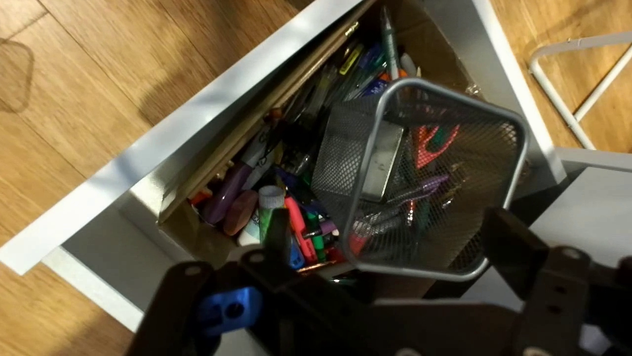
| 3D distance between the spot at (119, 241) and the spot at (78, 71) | 43.5 centimeters |
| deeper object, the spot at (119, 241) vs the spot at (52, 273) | The spot at (52, 273) |
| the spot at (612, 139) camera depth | 102.4 centimeters |
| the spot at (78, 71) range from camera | 56.4 centimeters |
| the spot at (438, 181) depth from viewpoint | 32.5 centimeters |
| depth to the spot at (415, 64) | 31.2 centimeters |
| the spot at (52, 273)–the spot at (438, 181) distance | 64.0 centimeters |
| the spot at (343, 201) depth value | 19.1 centimeters |
